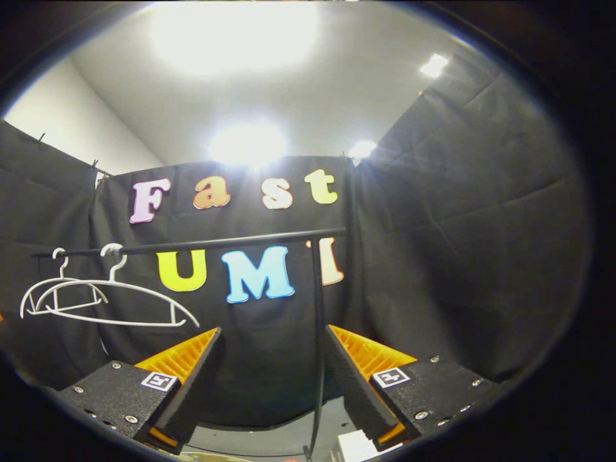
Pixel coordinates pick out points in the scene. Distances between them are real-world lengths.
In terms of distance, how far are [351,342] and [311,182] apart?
1.28 m

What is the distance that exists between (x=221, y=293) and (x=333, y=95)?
273.3 cm

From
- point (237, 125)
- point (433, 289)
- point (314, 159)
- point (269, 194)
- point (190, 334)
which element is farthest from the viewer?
point (237, 125)

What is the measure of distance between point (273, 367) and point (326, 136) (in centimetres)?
338.0

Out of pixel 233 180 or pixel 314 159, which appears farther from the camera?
pixel 314 159

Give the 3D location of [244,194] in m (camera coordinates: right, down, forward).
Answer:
(-0.380, -0.259, 1.194)

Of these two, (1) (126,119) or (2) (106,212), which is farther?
(1) (126,119)

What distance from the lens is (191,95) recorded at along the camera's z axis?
161.0cm

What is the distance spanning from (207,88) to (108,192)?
1715 millimetres

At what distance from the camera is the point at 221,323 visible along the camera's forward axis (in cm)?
87.2

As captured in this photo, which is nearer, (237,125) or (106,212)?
(106,212)

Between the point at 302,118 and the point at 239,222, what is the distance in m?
2.26

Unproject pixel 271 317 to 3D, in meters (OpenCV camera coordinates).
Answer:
(-0.170, 0.498, 0.949)

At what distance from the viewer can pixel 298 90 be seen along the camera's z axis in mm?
1961

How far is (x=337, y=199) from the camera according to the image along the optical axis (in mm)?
1318

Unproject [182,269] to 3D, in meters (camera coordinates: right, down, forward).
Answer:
(-0.667, 0.235, 0.938)

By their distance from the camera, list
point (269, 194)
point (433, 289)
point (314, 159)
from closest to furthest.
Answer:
point (433, 289), point (269, 194), point (314, 159)

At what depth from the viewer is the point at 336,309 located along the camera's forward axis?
105.5 cm

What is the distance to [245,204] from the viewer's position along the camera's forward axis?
3.844 ft

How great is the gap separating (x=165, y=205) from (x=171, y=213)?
86 millimetres

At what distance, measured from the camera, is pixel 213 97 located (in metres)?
1.76

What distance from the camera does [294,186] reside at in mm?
1294

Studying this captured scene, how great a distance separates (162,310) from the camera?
80.3 centimetres
